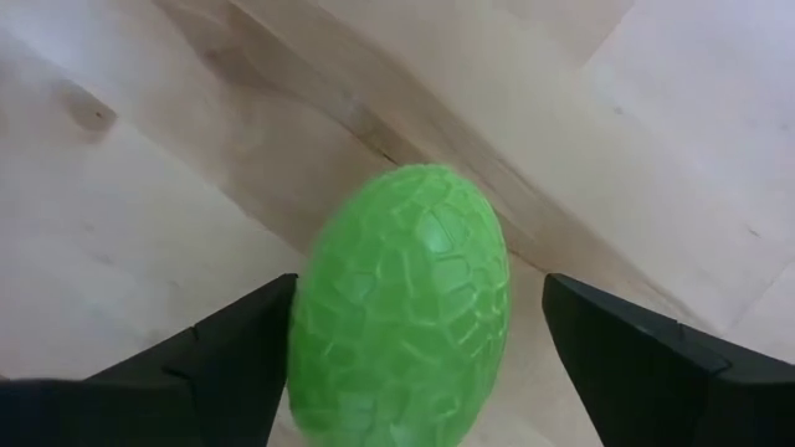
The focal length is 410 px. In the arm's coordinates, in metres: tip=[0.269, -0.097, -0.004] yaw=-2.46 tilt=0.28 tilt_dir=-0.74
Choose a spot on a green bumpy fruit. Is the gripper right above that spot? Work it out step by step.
Green bumpy fruit: at (399, 330)
Spot straight below the gripper: (435, 292)
Offset right in the picture ~ -0.009 m
Offset up in the picture ~ 0.001 m
Picture right, in the arm's axes = (cos(yaw), sin(yaw)) = (cos(-2.46), sin(-2.46)) = (-0.777, -0.630)
Picture up, in the arm's axes = (-sin(yaw), cos(yaw)) = (0.630, -0.777)
Move = offset right * picture right + offset up * picture up = -0.009 * (-0.777, -0.630) + 0.001 * (0.630, -0.777) = (0.008, 0.005) m
Target = tip + move = (0.269, -0.097) + (0.008, 0.005) = (0.277, -0.092) m
Length of the move = sqrt(0.008**2 + 0.005**2) = 0.009 m
Lined up (within 0.02 m)? 0.009 < 0.02, so yes
